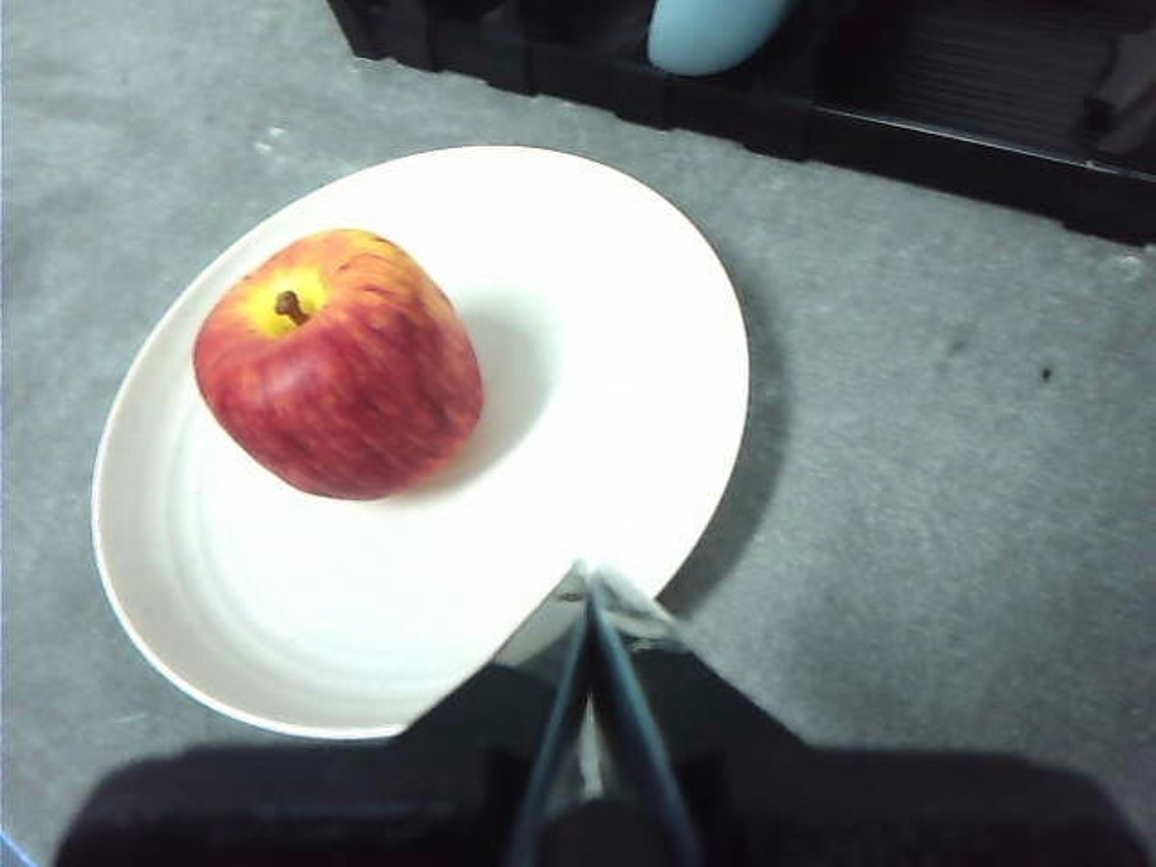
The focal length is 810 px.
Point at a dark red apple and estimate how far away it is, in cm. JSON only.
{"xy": [338, 362], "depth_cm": 20.0}
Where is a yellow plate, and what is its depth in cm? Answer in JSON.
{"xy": [596, 326], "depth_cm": 26.9}
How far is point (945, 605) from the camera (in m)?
0.21
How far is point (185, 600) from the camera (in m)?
0.23
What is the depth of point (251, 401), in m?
0.20
